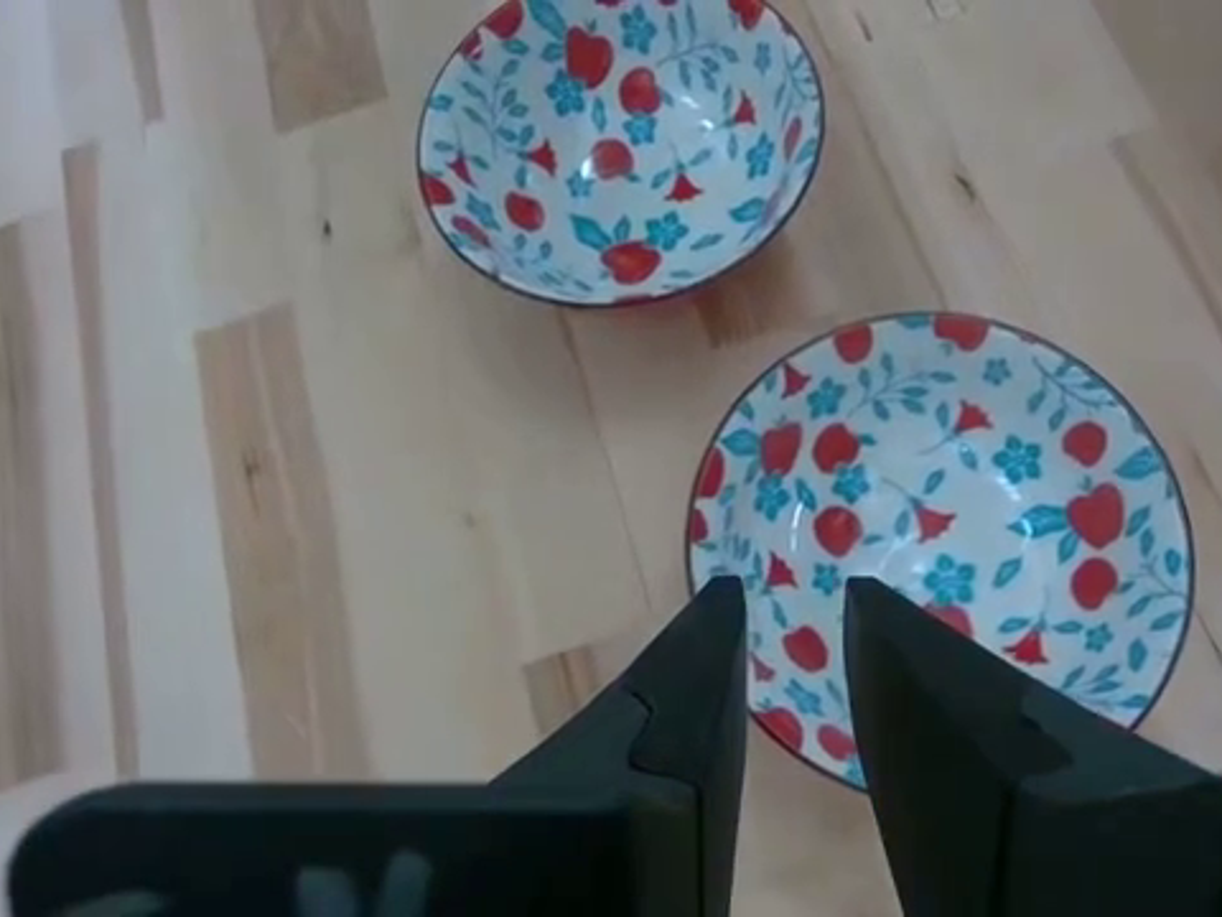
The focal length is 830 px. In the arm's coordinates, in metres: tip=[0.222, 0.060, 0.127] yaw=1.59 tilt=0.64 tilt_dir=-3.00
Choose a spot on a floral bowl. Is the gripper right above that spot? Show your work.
Floral bowl: pixel (622, 131)
Spot straight below the gripper: (794, 650)
Offset right in the image ≈ -0.056 m
Offset up in the image ≈ 0.178 m
Image right, in the arm's axes = (cos(yaw), sin(yaw)) = (cos(1.59), sin(1.59)) = (-0.019, 1.000)
Image up, in the arm's axes = (-sin(yaw), cos(yaw)) = (-1.000, -0.019)
Move = offset right * image right + offset up * image up = -0.056 * (-0.019, 1.000) + 0.178 * (-1.000, -0.019) = (-0.177, -0.059) m
Target = tip + move = (0.222, 0.060) + (-0.177, -0.059) = (0.045, 0.001) m
Length of the move = sqrt((-0.177)^2 + (-0.059)^2) = 0.187 m
Lined up (within 0.02 m)? 0.187 >= 0.02, so no
